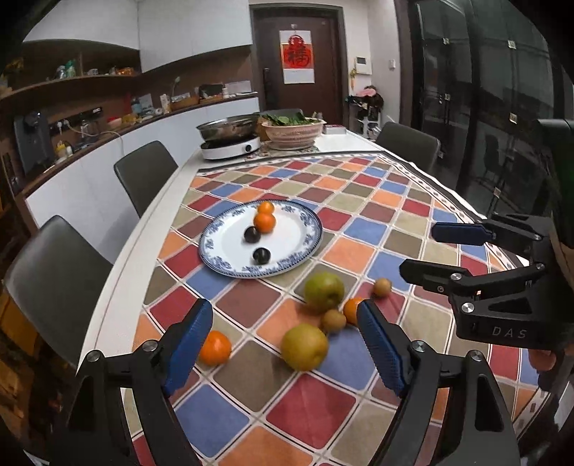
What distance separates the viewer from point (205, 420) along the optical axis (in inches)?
6.39

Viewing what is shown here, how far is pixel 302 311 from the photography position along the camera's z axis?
0.876 feet

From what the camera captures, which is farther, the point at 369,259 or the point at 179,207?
the point at 179,207

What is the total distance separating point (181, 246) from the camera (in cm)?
39.0

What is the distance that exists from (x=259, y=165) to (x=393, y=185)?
422 millimetres

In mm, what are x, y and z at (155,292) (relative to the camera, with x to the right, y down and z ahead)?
(-206, 78, 304)

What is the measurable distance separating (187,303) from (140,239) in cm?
25.4

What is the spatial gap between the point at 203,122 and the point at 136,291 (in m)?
1.83

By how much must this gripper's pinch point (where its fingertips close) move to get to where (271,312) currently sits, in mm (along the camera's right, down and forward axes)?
(-16, 52, 139)

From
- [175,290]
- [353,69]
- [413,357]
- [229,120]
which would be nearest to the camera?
[413,357]

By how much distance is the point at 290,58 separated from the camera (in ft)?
5.60

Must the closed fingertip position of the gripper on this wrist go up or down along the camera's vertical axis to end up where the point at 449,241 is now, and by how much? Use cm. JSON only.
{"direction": "up", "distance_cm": 3.7}

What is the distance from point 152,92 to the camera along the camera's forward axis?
150.8 centimetres

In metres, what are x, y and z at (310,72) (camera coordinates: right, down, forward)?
(0.283, -1.837, 1.838)

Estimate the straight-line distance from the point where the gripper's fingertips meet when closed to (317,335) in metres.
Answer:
0.09

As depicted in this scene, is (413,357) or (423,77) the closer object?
(413,357)

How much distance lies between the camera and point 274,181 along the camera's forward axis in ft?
1.88

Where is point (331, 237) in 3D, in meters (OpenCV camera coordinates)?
(0.081, -0.012, 0.376)

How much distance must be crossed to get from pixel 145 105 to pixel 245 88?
104.7 centimetres

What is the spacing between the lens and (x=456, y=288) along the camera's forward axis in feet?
0.31

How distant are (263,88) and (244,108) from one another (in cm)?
49.6

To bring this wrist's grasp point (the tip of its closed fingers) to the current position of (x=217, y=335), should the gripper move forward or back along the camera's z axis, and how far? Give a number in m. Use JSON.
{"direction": "forward", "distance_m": 0.085}

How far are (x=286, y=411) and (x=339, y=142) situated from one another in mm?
964

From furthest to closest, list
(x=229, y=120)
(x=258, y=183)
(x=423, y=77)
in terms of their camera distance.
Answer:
1. (x=423, y=77)
2. (x=229, y=120)
3. (x=258, y=183)

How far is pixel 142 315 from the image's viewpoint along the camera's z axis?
26.9 cm

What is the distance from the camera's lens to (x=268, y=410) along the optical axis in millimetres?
173

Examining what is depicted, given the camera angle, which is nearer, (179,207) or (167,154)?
(179,207)
